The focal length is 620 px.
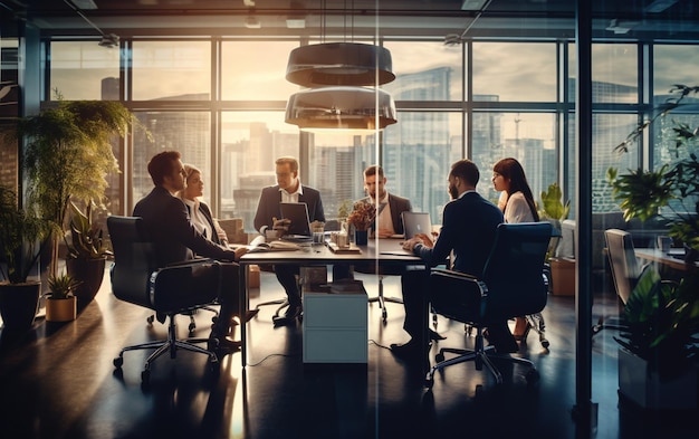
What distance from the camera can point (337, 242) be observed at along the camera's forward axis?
4387mm

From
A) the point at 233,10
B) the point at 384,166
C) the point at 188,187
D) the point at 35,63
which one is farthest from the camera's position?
the point at 384,166

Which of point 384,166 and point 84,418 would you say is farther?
point 384,166

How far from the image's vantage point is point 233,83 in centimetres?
923

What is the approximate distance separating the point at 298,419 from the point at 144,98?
731 cm

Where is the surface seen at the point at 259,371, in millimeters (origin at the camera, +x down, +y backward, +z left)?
(978, -3992, 579)

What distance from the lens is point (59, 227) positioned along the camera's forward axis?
5438 millimetres

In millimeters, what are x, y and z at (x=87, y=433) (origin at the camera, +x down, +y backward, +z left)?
(1022, -2953, 1248)

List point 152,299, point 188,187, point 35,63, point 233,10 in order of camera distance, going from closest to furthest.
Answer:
point 152,299, point 188,187, point 35,63, point 233,10

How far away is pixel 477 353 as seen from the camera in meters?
3.94

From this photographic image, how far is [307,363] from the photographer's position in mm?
3996

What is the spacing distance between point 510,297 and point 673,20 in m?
1.68

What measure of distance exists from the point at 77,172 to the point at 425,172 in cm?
540

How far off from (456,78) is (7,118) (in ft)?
19.8

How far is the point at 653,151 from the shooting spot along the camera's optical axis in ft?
10.1

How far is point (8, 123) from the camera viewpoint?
18.7 feet

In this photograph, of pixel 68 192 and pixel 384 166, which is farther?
pixel 384 166

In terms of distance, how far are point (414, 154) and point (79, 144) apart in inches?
207

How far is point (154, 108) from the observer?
9234mm

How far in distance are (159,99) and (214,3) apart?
1.93 metres

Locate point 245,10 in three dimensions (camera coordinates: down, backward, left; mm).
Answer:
(-2730, -8102, 1365)

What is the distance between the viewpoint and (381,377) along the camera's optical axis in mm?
3898
